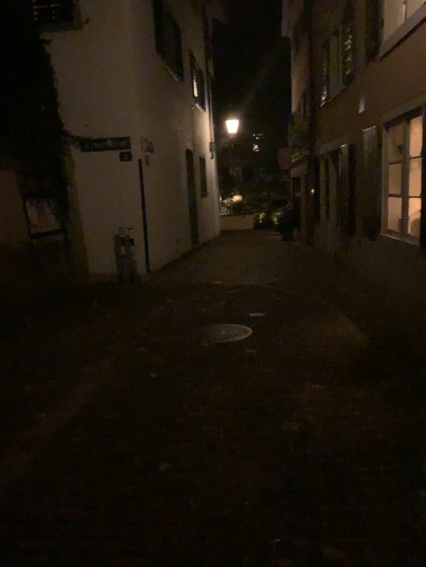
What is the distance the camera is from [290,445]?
9.34ft

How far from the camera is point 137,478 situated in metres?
2.64

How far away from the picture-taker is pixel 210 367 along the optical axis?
421 cm

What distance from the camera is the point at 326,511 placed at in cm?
223

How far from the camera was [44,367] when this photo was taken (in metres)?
4.40

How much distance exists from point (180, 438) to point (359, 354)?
198 cm

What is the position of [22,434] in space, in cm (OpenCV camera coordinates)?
(-130, 107, 324)

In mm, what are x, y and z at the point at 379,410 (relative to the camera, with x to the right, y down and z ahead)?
(1120, 889, 3170)

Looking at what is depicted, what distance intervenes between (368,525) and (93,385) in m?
2.51

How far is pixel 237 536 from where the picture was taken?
212 centimetres

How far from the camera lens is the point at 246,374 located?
13.1ft

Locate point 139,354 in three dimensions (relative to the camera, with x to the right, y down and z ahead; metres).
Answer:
(-0.71, 0.76, 4.66)

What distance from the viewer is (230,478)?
2.56 m

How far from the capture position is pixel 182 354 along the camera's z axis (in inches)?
181
